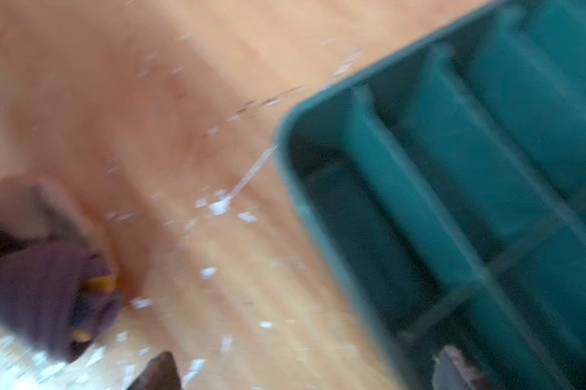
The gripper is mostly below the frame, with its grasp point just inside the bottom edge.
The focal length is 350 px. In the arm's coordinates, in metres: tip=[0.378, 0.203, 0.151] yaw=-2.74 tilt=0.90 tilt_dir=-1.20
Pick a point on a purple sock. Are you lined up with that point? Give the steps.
Purple sock: pixel (41, 294)
Going straight down, the gripper lands at: (298, 352)
Error right in the picture ≈ -0.132 m
Error up in the picture ≈ 0.028 m
Picture right, in the arm's axes = (cos(yaw), sin(yaw)) = (cos(-2.74), sin(-2.74)) = (-0.920, -0.391)
Picture up, in the arm's axes = (-sin(yaw), cos(yaw)) = (0.391, -0.920)
Move = error right × picture right + error up × picture up = -0.132 × (-0.920, -0.391) + 0.028 × (0.391, -0.920) = (0.132, 0.026) m
Goal = tip + move = (0.378, 0.203) + (0.132, 0.026) = (0.510, 0.229) m
Distance to move = √(0.132² + 0.026²) = 0.135 m
Lined up (within 0.02 m)? 0.135 ≥ 0.02, so no
